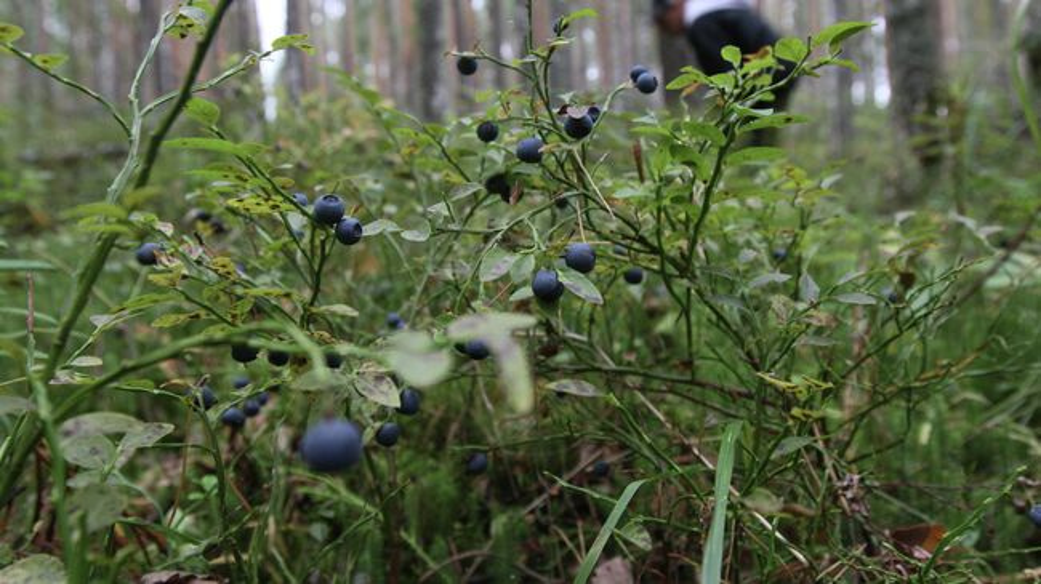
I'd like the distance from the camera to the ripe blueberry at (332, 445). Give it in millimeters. 112 millimeters
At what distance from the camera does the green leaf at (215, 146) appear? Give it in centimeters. 16.5 centimeters
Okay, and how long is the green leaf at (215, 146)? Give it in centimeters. 1.8 centimeters
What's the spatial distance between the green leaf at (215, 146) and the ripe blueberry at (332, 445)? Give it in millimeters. 78 millimeters
